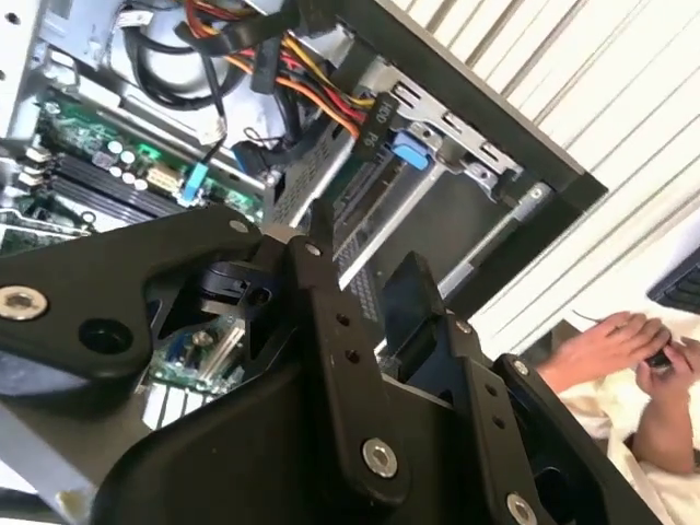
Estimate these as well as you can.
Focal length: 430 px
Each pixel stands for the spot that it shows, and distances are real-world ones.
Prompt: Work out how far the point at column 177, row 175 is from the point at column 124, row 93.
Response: ~6.5 cm

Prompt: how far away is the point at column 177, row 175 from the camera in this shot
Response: ~32.2 cm

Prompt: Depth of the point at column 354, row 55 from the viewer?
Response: ~15.2 cm

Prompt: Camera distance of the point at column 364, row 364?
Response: ~8.0 cm

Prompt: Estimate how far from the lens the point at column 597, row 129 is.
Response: ~36.4 cm

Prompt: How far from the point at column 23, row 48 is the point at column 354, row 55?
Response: ~11.2 cm

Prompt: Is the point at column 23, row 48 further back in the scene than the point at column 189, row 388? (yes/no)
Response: no

